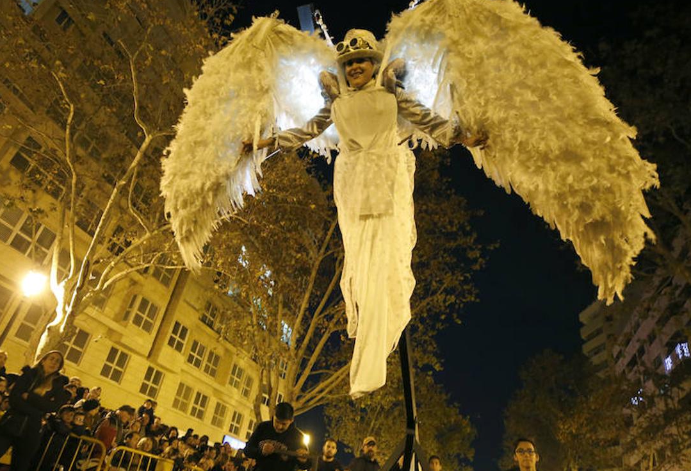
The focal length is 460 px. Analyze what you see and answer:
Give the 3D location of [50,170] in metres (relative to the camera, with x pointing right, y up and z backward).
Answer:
(-9.83, 2.17, -14.89)

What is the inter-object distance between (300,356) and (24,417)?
8.50 metres

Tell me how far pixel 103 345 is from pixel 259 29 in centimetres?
2215

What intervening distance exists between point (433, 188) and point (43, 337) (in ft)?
35.0

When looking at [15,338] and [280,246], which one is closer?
[280,246]

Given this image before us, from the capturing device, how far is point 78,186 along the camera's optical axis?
10.7 metres

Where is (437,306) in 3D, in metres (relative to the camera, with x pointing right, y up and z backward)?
(2.73, -2.15, -13.97)

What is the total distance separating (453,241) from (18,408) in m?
11.6

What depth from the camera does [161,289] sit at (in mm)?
25087

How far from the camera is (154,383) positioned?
24288 millimetres

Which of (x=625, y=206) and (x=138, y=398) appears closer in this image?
(x=625, y=206)

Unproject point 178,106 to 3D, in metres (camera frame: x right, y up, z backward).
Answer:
(-4.39, 3.36, -11.98)

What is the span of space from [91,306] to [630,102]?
835 inches

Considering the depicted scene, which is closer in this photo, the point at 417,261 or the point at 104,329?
the point at 417,261

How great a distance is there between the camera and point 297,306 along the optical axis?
44.9ft

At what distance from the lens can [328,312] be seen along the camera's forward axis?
1354cm

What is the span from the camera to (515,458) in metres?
5.02

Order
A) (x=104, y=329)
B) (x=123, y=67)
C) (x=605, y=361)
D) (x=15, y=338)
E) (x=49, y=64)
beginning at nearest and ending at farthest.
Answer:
(x=49, y=64) < (x=123, y=67) < (x=15, y=338) < (x=104, y=329) < (x=605, y=361)

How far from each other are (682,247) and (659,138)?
661 cm

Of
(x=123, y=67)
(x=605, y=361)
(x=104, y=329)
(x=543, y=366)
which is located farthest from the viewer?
(x=605, y=361)

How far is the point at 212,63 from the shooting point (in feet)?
9.94

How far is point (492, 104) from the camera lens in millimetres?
2449

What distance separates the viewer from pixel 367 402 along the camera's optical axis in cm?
1710
